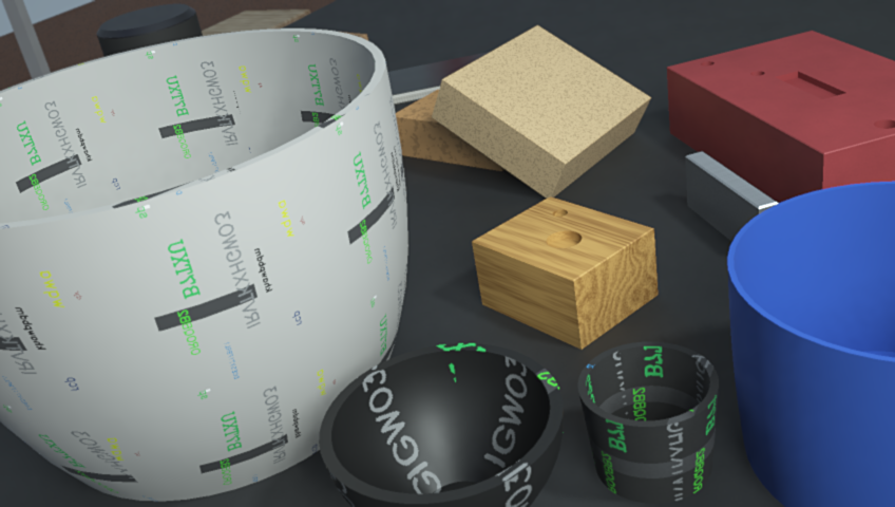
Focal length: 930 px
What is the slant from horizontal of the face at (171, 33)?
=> 90°
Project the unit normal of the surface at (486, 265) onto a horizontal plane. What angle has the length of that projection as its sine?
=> 90°
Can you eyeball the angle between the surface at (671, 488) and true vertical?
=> 5°
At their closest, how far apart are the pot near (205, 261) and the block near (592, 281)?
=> 3.7cm
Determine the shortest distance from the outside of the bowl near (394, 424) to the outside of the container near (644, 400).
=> 0.9cm
